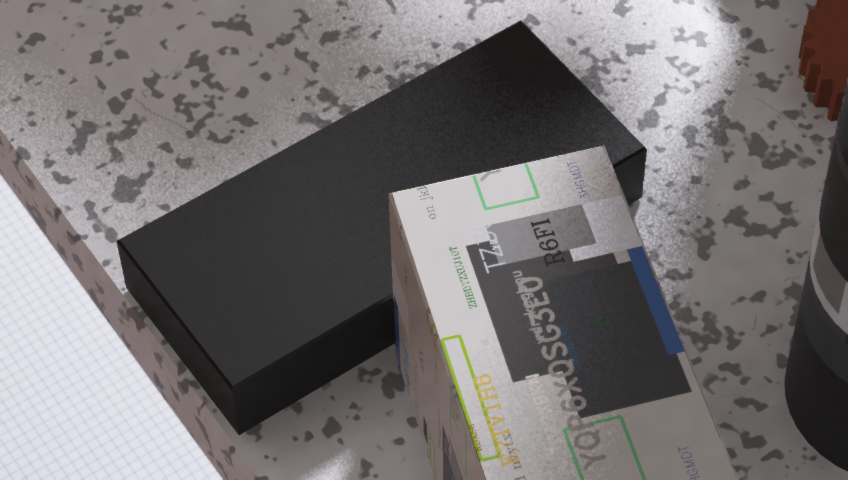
(1) Is it pixel column 726, row 43 or pixel column 839, row 439 that's closer to the camera? Tell me briefly.
Solution: Pixel column 839, row 439 is nearer.
(2) Find the distance between the box located at column 317, row 221 and the camera. Measure in centimetres. Tell me briefly.
Solution: 65.2 centimeters or so.
(3) Tell me which of pixel column 556, row 221 and pixel column 830, row 91 sits nearer to the lens. Tell me briefly.
Solution: Pixel column 556, row 221 is closest.
(4) depth from camera for pixel column 475, row 225
Measure in centimetres. Tell me briefly.
Solution: Estimated at 58.5 centimeters.
(5) Report the point-to-point distance between pixel column 556, row 221 and pixel column 475, row 225. Measure in centimetres. Tell me briefly.
Solution: It comes to 2.1 centimeters.
